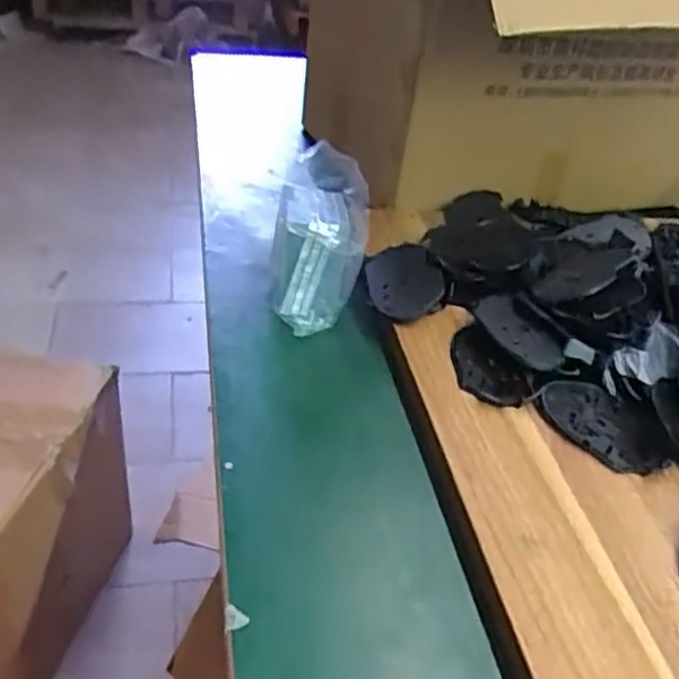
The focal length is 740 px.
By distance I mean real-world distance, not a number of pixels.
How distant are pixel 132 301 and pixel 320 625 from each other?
164.0 cm

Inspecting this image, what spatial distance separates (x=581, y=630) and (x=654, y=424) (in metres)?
0.21

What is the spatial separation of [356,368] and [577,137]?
47.0cm

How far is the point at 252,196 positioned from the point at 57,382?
1.500 ft

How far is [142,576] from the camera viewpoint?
4.364 feet

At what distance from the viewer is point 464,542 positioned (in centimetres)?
54.6

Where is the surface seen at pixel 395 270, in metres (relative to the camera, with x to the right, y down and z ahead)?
(0.057, -0.070, 0.756)

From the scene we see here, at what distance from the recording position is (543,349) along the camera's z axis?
2.200 ft

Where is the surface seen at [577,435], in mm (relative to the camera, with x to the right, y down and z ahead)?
(200, 81, 626)

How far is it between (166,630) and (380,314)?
86.7cm

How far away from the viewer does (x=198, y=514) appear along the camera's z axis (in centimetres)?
120.7

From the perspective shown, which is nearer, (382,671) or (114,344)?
(382,671)

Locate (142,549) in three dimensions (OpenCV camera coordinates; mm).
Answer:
(-359, 384, 1353)

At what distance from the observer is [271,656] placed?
47.8cm

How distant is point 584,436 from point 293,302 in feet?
1.01

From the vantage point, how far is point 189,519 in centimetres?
120.8

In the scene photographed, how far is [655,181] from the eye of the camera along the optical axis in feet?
3.49

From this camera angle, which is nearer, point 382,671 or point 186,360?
point 382,671

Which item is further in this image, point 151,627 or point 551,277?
point 151,627

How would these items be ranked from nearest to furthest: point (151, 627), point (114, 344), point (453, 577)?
point (453, 577), point (151, 627), point (114, 344)

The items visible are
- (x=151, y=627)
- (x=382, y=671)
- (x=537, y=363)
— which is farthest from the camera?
(x=151, y=627)

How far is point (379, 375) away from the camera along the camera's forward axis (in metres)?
0.70

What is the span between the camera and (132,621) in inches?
51.59
